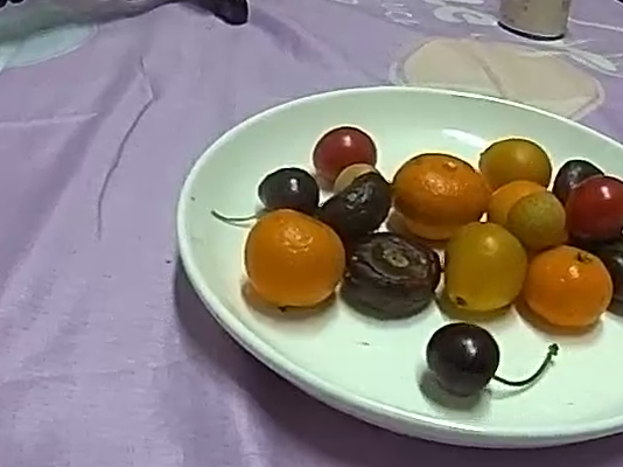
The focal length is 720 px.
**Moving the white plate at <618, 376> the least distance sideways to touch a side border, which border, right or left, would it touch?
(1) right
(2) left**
1

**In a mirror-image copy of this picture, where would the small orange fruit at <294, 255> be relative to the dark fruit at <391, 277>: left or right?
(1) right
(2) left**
1

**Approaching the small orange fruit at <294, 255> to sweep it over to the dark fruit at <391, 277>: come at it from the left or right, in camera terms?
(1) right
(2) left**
2

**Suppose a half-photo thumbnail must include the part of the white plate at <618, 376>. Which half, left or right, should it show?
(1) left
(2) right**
2

